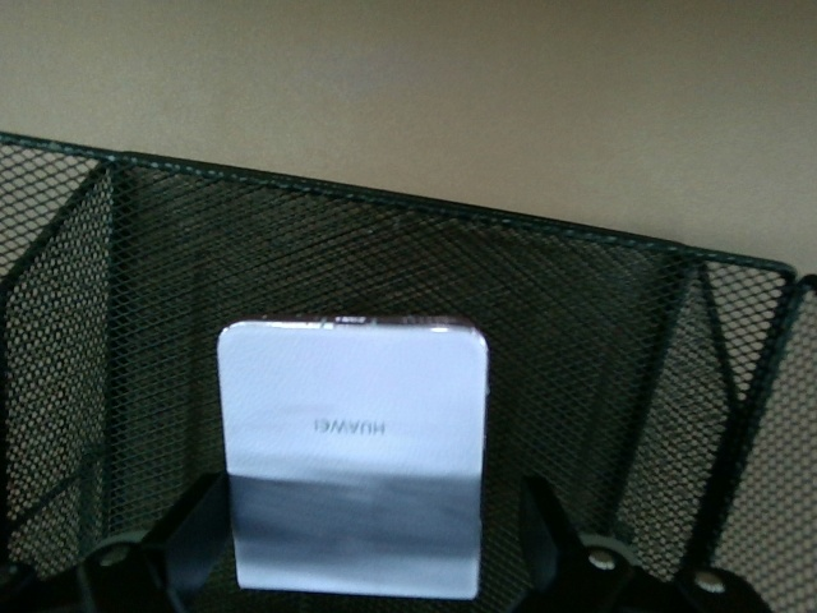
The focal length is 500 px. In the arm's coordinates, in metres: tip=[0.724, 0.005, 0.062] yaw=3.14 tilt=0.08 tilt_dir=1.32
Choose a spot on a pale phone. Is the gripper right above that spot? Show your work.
Pale phone: at (354, 460)
Going straight down, the gripper lands at: (379, 488)
Offset right in the image ≈ -0.004 m
Offset up in the image ≈ 0.024 m
Image right, in the arm's axes = (cos(yaw), sin(yaw)) = (cos(3.14), sin(3.14)) = (-1.000, 0.002)
Image up, in the arm's axes = (-sin(yaw), cos(yaw)) = (-0.002, -1.000)
Move = offset right × image right + offset up × image up = -0.004 × (-1.000, 0.002) + 0.024 × (-0.002, -1.000) = (0.004, -0.024) m
Goal = tip + move = (0.724, 0.005) + (0.004, -0.024) = (0.728, -0.019) m
Length of the move = √(0.004² + (-0.024)²) = 0.024 m
Lined up (within 0.02 m)? 0.024 ≥ 0.02, so no
